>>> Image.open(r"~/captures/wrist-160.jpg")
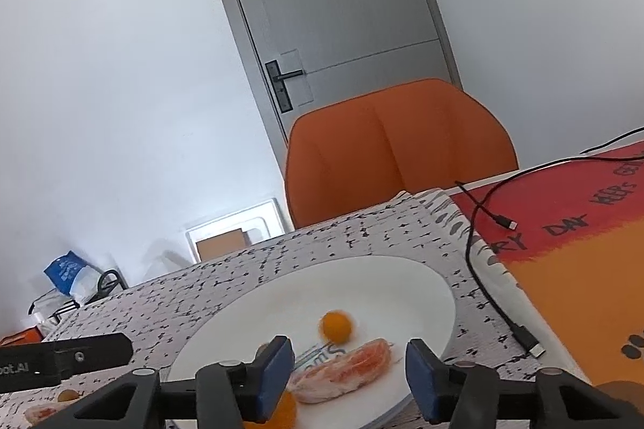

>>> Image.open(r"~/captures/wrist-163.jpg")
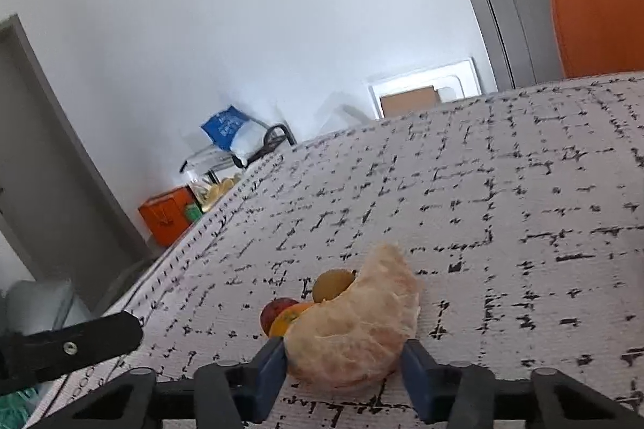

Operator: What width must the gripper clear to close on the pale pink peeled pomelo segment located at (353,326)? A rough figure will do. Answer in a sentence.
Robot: The physical width of the pale pink peeled pomelo segment located at (353,326) comes out to 4 centimeters.
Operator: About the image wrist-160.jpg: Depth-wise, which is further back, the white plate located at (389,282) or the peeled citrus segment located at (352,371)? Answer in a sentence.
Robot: Comparing how far the white plate located at (389,282) and the peeled citrus segment located at (352,371) are from the camera, the farther is the white plate.
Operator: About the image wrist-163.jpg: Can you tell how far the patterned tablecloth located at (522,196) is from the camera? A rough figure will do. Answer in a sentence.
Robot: The range from the camera to the patterned tablecloth located at (522,196) is 23 centimeters.
